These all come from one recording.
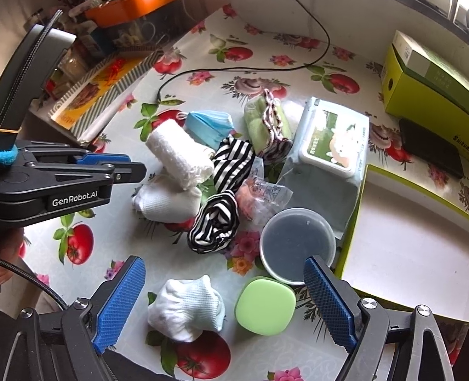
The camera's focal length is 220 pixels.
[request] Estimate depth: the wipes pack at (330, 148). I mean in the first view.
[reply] Approximately 21.6cm.
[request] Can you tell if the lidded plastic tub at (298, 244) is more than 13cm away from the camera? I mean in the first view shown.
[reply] Yep
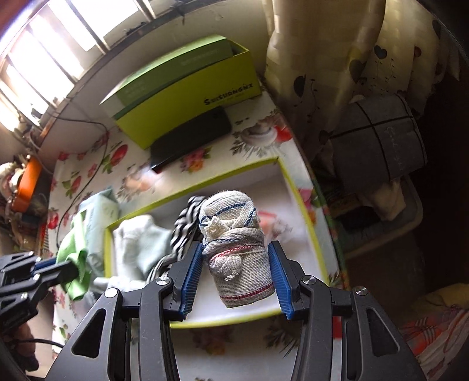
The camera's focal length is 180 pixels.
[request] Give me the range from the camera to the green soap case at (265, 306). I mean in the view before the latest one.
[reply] Roughly 16.2cm.
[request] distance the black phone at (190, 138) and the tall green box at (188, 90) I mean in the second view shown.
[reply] They're about 8.6cm apart.
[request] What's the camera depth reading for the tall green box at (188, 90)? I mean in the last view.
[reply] Roughly 26.3cm.
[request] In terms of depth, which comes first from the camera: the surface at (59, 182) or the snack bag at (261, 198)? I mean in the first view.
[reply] The surface at (59, 182), by the look of it.
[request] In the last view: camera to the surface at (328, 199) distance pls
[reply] Depth: 46.1cm.
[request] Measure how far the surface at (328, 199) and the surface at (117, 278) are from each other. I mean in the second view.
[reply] Roughly 51.2cm in a straight line.
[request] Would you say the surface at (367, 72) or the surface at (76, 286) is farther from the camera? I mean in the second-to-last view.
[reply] Looks like the surface at (367, 72).
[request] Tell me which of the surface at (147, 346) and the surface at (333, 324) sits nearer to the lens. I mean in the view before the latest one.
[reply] That would be the surface at (333, 324).
